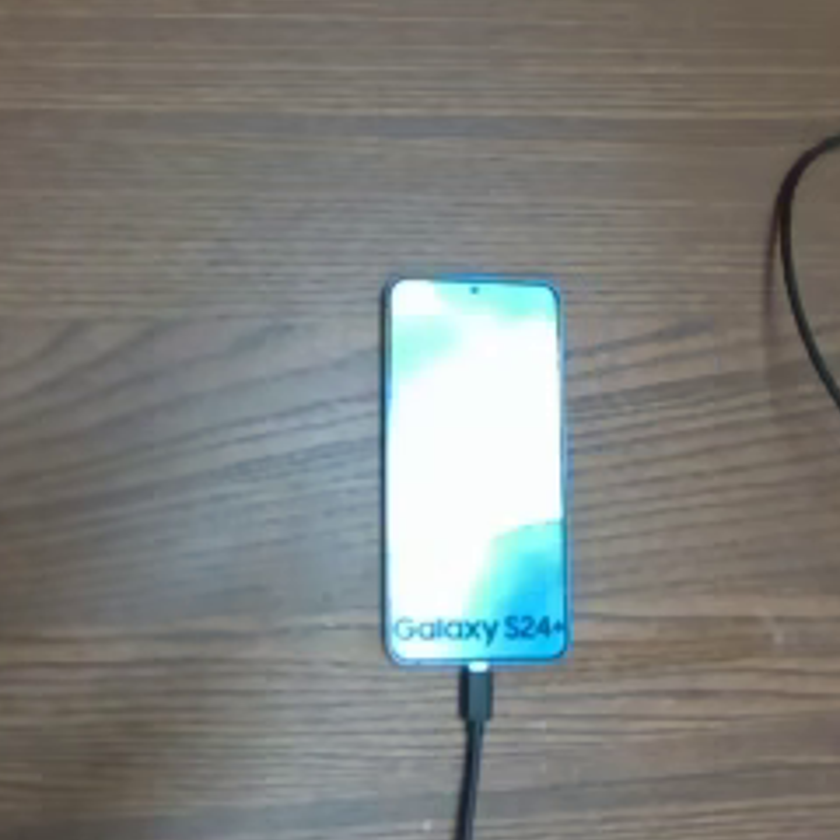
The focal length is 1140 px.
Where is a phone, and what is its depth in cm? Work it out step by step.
Location: (474, 330)
Opposite edges: (469, 278), (478, 659)
Size in pixels = √((478 - 469)² + (659 - 278)²) = 381 px
True size ≈ 15.7 cm
Distance = focal length · true size / size in pixels = 1140 · 15.7 / 381 = 47.0 cm
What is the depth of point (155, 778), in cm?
43.6
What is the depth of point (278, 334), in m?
0.473
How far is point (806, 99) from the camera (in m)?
0.535
